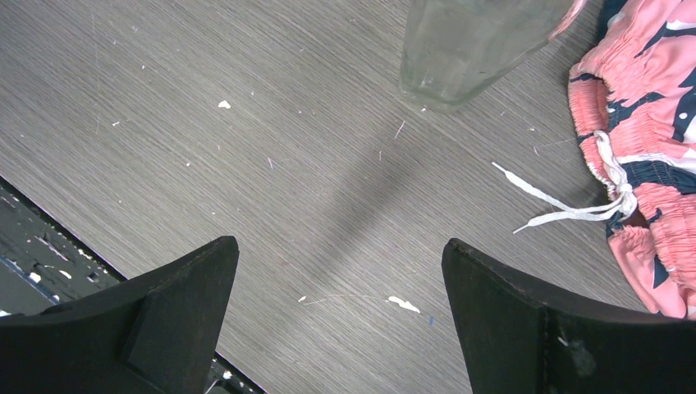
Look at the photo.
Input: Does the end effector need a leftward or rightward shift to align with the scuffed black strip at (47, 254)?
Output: left
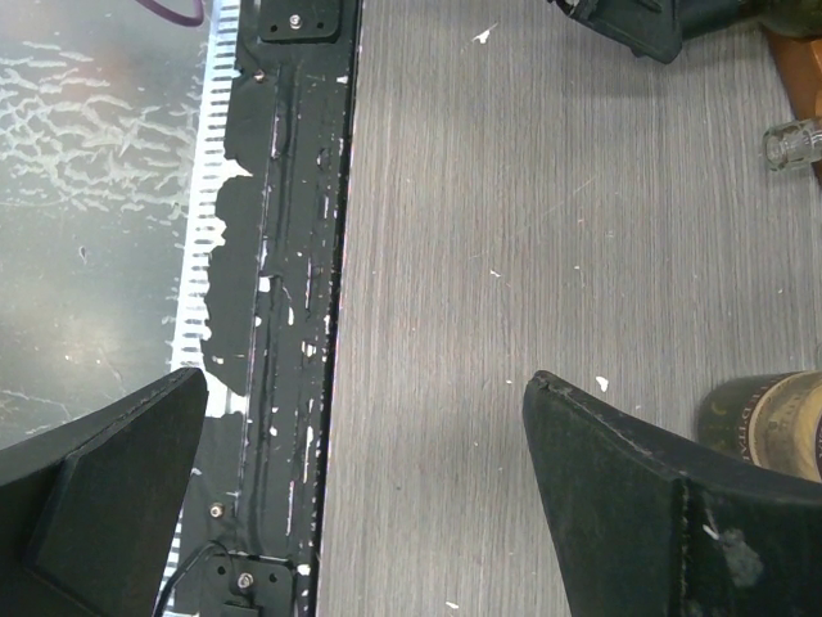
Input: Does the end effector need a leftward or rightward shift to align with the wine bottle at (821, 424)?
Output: right
